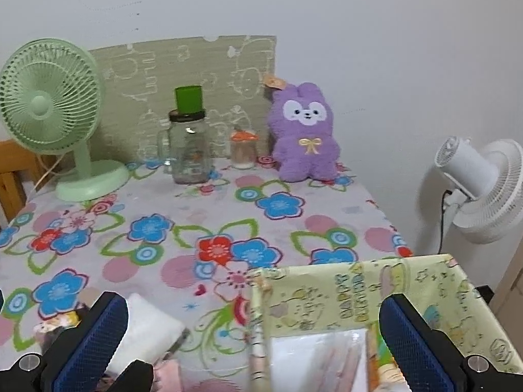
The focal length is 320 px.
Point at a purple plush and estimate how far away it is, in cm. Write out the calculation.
Pixel: (299, 119)
Opposite edges: (274, 137), (332, 128)
Apparent size = √((332 − 274)² + (137 − 128)²) = 59 px
Real size ≈ 12.2 cm
Distance from the camera = focal length × real size / apparent size = 320 × 12.2 / 59 = 66.2 cm
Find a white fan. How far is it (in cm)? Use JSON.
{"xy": [492, 195], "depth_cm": 58.8}
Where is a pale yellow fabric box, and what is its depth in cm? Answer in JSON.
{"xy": [327, 296], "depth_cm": 26.4}
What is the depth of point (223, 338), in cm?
30.6
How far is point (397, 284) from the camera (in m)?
0.265
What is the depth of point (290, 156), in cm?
60.2
